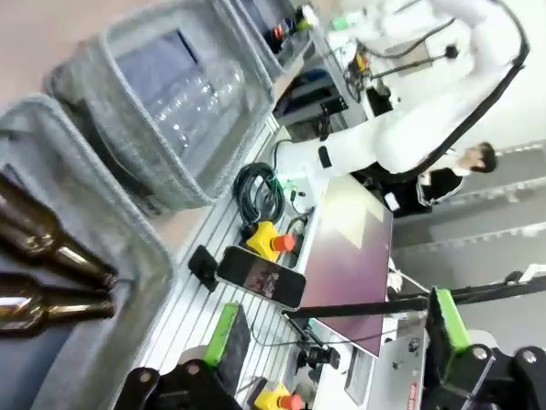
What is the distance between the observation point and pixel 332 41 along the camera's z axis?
172.6cm

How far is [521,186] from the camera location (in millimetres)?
2656

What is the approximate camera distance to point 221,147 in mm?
456

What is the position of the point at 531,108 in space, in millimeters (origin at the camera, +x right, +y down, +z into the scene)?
(2634, -1008, 2564)

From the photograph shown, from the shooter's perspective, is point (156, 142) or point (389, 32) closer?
point (156, 142)

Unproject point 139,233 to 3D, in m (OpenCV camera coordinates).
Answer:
(-0.123, 0.026, 0.287)

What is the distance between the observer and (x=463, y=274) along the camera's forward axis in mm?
2562

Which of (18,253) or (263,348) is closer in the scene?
(18,253)

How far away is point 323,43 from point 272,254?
1.388m

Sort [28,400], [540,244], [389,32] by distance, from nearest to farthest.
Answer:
[28,400]
[389,32]
[540,244]

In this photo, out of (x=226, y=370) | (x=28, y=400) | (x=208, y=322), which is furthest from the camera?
(x=208, y=322)

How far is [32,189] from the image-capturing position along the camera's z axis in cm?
25.4

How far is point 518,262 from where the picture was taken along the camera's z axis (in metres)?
2.284

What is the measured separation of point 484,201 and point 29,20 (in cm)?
352.1

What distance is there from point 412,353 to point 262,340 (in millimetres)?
504

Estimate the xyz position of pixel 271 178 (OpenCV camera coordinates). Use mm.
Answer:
(-5, -66, 832)

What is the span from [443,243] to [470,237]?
27.0 centimetres

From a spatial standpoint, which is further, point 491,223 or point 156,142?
point 491,223

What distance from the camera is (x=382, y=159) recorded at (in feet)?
2.458

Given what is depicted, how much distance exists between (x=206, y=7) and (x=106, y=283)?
1.368ft

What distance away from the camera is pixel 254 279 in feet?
1.882

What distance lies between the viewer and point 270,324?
75.4 cm

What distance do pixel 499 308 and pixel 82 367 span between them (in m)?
2.802
